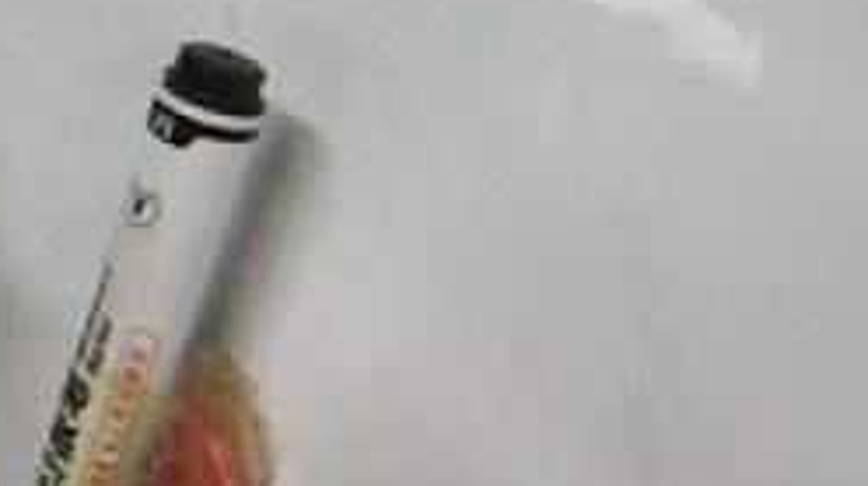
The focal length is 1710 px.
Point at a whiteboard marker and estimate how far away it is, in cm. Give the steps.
Location: (180, 201)
Opposite edges: (81, 325), (181, 356)
Apparent size = √((181 − 81)² + (356 − 325)²) = 105 px
Actual size ≈ 1.5 cm
Depth = focal length × actual size ÷ apparent size = 1710 × 1.5 ÷ 105 = 24.4 cm
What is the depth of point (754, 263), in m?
0.210
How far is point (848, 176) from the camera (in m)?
0.201
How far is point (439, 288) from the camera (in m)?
0.244
